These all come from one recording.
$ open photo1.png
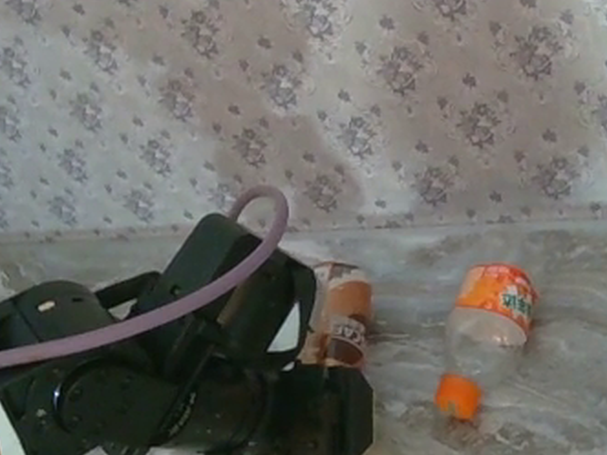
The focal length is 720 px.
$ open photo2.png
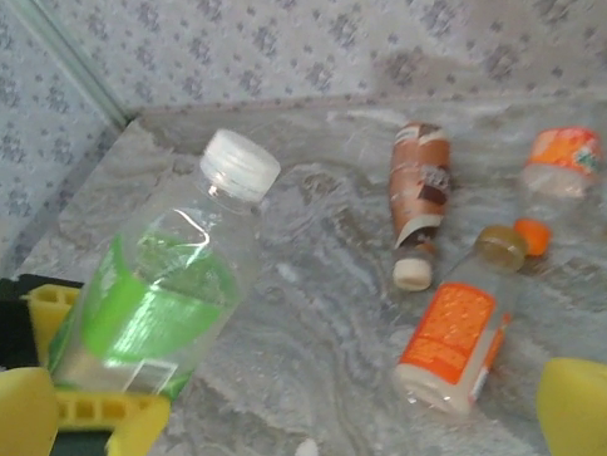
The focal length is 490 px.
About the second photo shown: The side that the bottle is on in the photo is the left.
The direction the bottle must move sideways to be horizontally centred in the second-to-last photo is left.
